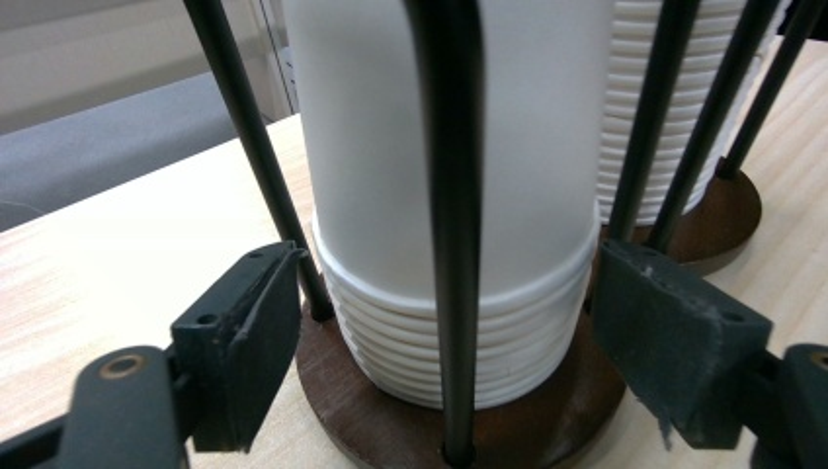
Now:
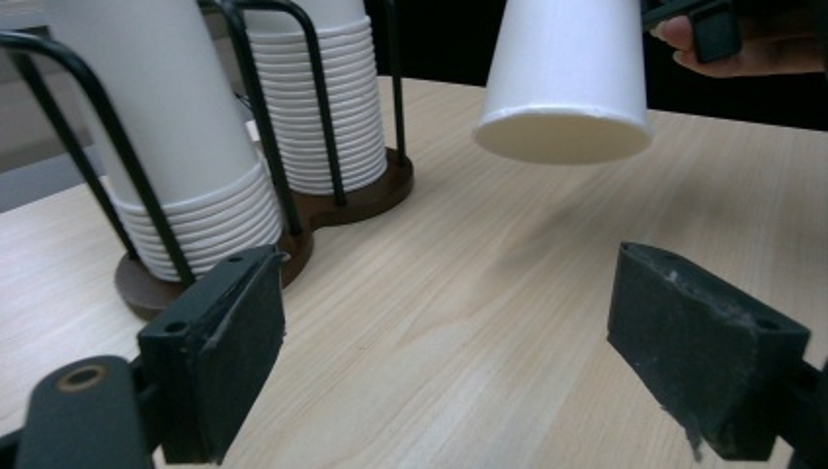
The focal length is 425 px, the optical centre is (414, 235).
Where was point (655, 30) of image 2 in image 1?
out of view
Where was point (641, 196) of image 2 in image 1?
out of view
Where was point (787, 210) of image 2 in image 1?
out of view
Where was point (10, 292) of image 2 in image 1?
[143, 331]
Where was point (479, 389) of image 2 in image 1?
out of view
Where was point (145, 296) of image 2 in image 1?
[359, 424]
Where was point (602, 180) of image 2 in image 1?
out of view
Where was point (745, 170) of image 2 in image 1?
out of view
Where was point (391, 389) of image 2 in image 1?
out of view
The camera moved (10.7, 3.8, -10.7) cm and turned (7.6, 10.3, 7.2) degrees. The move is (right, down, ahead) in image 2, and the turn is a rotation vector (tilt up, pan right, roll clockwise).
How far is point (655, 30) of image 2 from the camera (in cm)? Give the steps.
Same point in image 1: out of view, so can't triangulate
Estimated depth: about 22.7 cm
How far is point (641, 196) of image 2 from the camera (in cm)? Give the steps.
Same point in image 1: out of view, so can't triangulate
Estimated depth: about 27.8 cm
